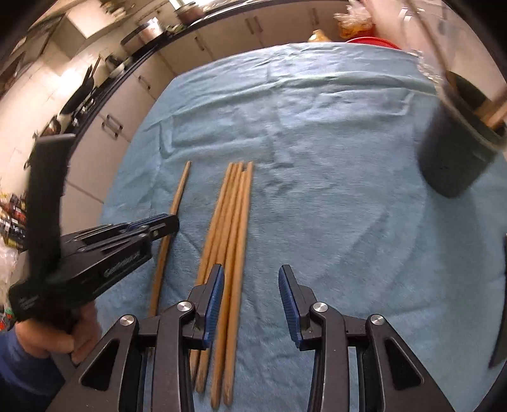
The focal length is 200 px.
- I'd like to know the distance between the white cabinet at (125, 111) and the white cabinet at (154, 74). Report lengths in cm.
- About 42.5 centimetres.
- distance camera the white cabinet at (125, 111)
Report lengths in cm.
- About 82.1 centimetres.
